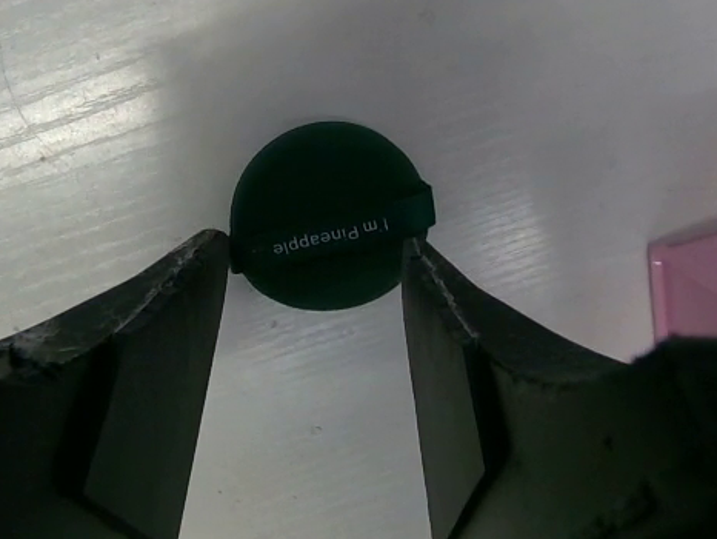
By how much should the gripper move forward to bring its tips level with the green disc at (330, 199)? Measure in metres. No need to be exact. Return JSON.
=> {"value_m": 0.01}
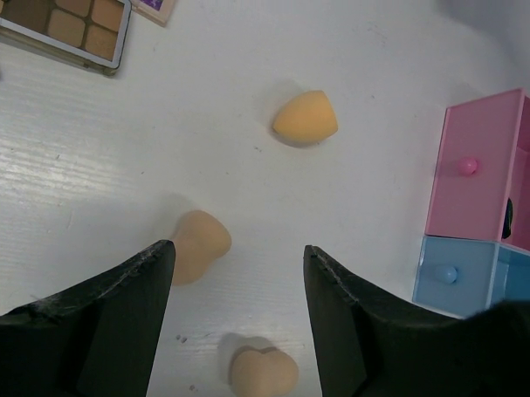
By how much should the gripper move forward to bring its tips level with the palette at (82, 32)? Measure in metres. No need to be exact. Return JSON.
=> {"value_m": 0.14}
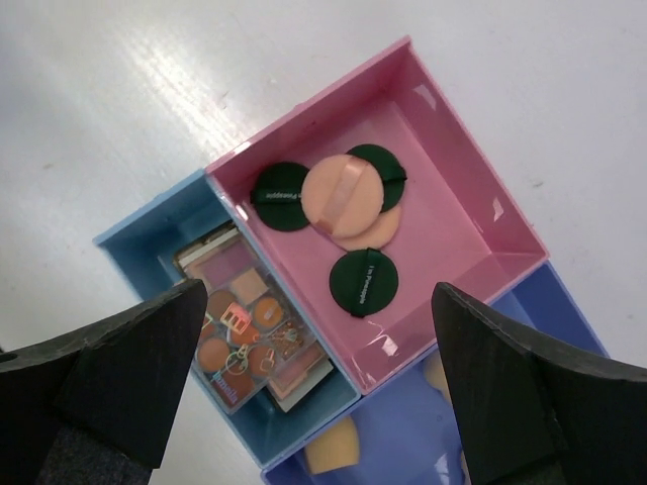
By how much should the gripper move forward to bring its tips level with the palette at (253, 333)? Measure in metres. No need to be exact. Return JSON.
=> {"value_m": 0.03}
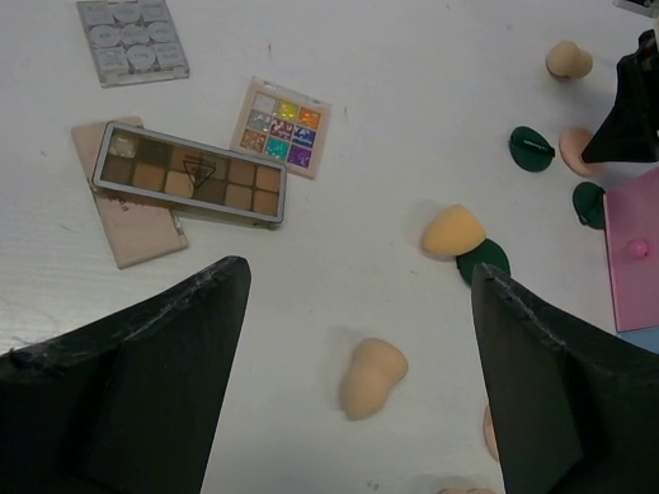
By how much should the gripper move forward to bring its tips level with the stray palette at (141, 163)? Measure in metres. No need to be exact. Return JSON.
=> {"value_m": 0.16}
